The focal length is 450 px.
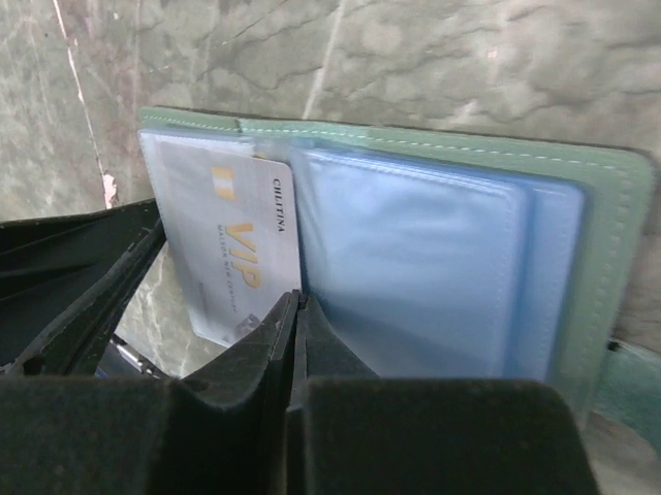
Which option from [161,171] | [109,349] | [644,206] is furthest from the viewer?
[109,349]

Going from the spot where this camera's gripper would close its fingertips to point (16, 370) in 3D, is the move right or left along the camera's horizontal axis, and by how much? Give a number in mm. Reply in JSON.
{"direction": "left", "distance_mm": 79}

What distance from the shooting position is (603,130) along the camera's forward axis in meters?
0.08

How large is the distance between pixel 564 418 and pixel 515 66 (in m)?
0.07

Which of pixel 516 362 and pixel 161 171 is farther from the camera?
pixel 161 171

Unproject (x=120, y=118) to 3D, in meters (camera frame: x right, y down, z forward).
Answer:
(-0.088, -0.054, 0.183)

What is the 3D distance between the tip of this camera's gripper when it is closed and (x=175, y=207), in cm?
6.1

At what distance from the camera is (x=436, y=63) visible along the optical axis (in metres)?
0.10

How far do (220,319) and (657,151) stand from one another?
155 mm

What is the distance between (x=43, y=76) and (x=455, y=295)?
0.22 meters

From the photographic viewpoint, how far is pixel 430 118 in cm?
10.2

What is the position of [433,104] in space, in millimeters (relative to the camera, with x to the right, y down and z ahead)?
(23, -32, 101)

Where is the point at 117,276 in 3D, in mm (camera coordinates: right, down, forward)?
(-76, 11, 158)

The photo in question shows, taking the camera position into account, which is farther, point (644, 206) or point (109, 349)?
point (109, 349)

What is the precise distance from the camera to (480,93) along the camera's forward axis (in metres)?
0.09

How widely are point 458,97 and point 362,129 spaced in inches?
1.03

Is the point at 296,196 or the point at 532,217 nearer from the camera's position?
the point at 532,217

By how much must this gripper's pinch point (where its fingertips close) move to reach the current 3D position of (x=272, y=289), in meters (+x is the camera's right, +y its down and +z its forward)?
(-0.010, -0.003, 0.006)

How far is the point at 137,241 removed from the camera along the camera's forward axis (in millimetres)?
168

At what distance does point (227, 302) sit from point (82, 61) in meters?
0.12

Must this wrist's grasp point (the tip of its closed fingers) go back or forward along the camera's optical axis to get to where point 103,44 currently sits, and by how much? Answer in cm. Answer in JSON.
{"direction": "forward", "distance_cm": 1.9}

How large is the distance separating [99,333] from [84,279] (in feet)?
0.07

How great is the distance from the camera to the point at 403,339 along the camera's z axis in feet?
0.43

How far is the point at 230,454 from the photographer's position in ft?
0.17

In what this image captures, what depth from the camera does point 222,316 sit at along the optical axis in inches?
7.22

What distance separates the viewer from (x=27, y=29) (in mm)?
199

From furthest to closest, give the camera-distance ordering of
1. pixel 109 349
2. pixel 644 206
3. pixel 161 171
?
pixel 109 349 > pixel 161 171 > pixel 644 206
